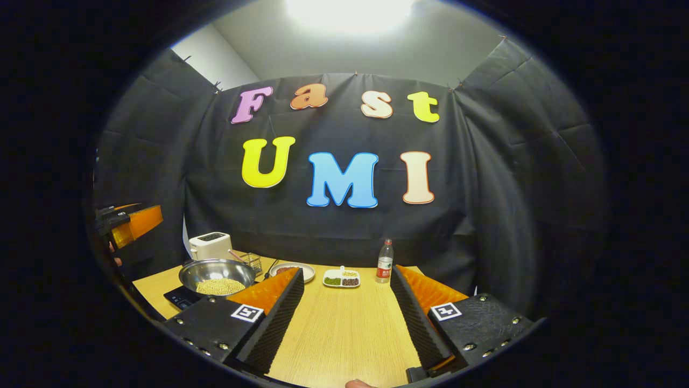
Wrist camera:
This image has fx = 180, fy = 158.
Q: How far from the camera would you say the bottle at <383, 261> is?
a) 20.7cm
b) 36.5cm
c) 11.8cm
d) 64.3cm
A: d
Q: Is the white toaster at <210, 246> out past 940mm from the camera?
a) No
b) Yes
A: a
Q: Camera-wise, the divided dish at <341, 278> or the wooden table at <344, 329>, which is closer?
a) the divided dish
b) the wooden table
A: b
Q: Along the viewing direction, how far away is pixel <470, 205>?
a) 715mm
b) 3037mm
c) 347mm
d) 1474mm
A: a
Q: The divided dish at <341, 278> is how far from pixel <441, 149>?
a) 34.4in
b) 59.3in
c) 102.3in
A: a
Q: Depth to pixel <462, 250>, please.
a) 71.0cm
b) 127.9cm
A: a
